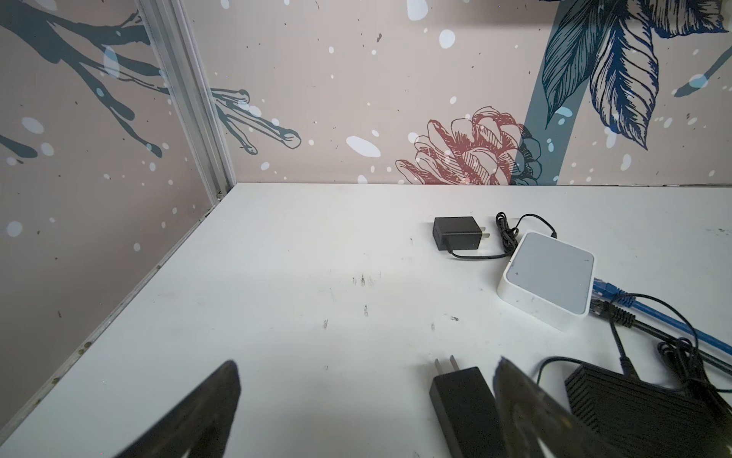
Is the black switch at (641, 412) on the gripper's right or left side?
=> Should be right.
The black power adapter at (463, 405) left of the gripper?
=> no
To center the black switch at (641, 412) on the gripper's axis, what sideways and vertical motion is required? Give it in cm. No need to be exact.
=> The sideways and vertical offset from the gripper's axis to the black switch at (641, 412) is 18 cm right and 9 cm down.
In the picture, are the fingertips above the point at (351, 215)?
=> No.
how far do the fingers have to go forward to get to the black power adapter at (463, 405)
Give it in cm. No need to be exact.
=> That'd be 4 cm.
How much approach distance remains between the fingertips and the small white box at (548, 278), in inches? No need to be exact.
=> Around 5 in forward.
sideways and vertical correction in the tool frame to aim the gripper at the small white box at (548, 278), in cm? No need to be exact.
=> To line the gripper up with the small white box at (548, 278) in its own frame, it should move 18 cm right and 7 cm down.
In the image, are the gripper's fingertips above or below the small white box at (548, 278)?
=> The gripper's fingertips appear below the small white box at (548, 278) in the image.
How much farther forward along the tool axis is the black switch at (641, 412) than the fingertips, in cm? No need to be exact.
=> Approx. 3 cm.
